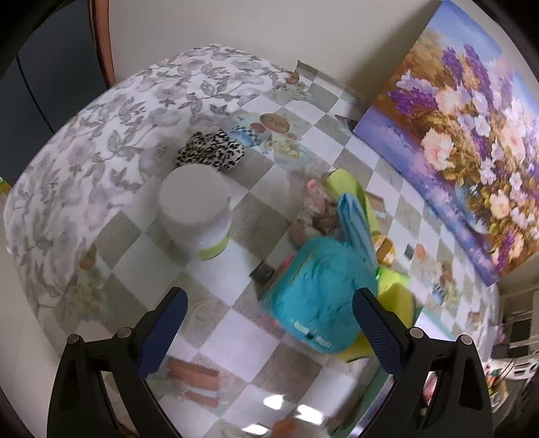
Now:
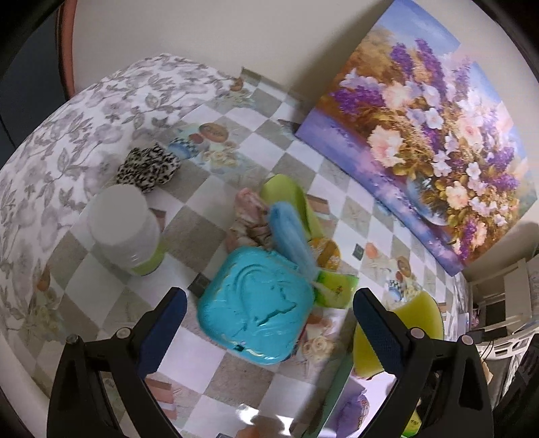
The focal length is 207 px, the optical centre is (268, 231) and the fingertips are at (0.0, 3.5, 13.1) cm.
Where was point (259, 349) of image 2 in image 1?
[327, 338]
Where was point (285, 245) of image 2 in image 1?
[352, 237]
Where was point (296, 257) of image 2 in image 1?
[361, 251]
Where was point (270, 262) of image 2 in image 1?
[344, 252]
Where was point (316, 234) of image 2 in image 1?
[375, 231]
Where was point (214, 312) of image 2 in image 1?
[290, 299]
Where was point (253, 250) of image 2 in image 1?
[329, 239]
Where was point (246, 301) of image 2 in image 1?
[322, 290]
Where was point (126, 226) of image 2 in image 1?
[207, 207]
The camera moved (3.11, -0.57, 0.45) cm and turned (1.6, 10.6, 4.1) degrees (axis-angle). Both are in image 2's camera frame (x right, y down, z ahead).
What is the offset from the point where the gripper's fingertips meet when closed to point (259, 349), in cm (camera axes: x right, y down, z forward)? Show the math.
In image 1: (327, 338)
Lens distortion: too large to triangulate
Depth ~ 13.4 cm
Right of the camera ~ -0.7 cm
Down from the camera ~ 8.6 cm
From the fingertips = (right, down, depth) - fingertips = (-0.7, 8.6, 13.4) - (0.0, 3.5, 13.1) = (-0.7, 5.1, 0.3) cm
Between the fingers? no
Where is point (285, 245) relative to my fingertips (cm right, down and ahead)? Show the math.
In image 1: (352, 237)
Lens distortion: too large to triangulate
Depth ~ 20.6 cm
Right of the camera = (x - centre x) * depth / focal length = (285 - 268) * 20.6 / 207 = 1.7 cm
Down from the camera = (y - centre y) * depth / focal length = (245 - 231) * 20.6 / 207 = 1.4 cm
From the fingertips = (right, down, depth) - fingertips = (1.7, 1.4, 20.6) - (0.0, 3.5, 13.1) = (1.7, -2.1, 7.5) cm
Between the fingers? no
